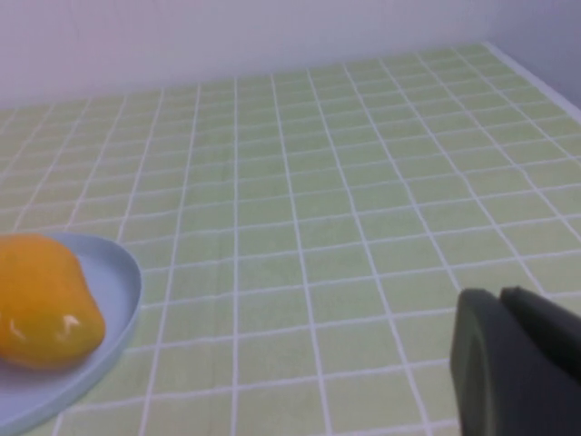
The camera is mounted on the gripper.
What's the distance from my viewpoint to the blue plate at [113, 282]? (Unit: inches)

around 16 in

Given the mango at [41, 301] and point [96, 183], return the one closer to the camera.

the mango at [41, 301]

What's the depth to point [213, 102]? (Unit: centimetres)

around 72 cm

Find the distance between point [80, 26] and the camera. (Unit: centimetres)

around 70 cm

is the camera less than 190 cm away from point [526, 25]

yes

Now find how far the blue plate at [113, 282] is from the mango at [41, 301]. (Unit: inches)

around 3 in

